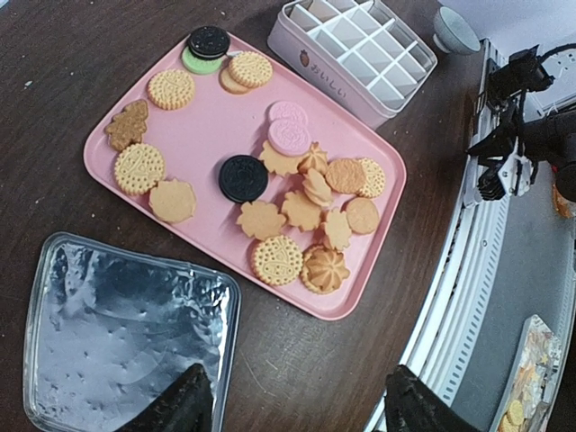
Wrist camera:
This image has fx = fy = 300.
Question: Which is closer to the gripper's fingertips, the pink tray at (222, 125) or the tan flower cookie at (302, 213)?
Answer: the tan flower cookie

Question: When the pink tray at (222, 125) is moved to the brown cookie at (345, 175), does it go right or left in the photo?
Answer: right

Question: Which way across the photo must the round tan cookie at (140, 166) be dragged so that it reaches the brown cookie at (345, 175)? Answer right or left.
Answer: right

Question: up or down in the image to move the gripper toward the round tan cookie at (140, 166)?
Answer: up

